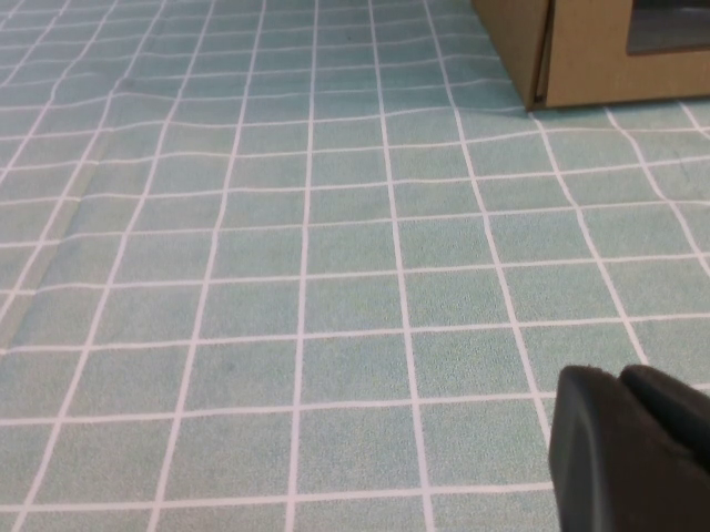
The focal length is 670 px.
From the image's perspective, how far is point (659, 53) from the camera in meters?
0.394

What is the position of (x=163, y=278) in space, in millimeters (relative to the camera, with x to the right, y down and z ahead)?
(-93, 3, 325)

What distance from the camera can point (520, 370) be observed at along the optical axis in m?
0.270

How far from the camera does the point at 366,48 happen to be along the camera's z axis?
50.7 centimetres

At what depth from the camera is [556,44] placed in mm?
385

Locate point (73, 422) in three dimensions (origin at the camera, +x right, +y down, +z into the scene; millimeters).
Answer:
(-110, 58, 265)

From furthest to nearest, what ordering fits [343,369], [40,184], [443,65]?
1. [443,65]
2. [40,184]
3. [343,369]

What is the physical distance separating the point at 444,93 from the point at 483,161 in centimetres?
8.4

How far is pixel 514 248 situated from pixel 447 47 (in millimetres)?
234

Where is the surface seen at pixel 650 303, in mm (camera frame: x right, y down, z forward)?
(126, 13, 293)

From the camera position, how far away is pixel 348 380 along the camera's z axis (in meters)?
0.271

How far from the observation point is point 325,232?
1.129 ft

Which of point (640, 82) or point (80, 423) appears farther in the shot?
point (640, 82)

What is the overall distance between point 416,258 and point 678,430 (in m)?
0.233

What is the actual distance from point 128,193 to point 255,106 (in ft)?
0.370

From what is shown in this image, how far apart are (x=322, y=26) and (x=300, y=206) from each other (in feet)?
0.801

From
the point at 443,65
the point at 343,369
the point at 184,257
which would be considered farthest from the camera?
the point at 443,65

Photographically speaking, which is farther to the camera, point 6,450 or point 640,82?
point 640,82

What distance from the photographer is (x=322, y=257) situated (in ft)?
1.081

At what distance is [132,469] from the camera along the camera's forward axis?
0.811ft

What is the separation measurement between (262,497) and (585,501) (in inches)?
6.27

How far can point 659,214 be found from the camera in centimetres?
33.8
